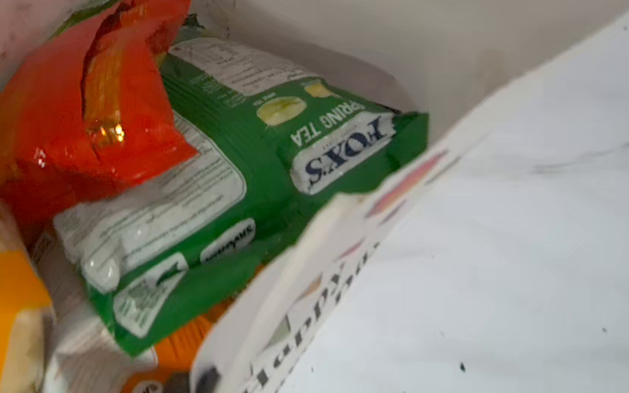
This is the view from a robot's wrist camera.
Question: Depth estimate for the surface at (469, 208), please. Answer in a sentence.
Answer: The surface at (469, 208) sits about 39.8 cm away.

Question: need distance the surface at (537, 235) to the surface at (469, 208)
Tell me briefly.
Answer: ~4.7 cm

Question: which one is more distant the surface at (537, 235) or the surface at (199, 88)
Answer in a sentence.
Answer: That's the surface at (537, 235).

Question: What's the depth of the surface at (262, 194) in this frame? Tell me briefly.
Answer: Around 16.6 cm.

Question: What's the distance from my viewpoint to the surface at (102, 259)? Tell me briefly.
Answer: Roughly 14.4 cm from the viewpoint.

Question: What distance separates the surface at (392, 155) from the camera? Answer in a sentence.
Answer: I'd say 18.6 cm.

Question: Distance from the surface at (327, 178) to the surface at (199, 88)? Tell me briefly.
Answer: Roughly 5.5 cm in a straight line.

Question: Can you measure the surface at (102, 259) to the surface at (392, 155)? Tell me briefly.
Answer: Estimated: 10.3 cm.

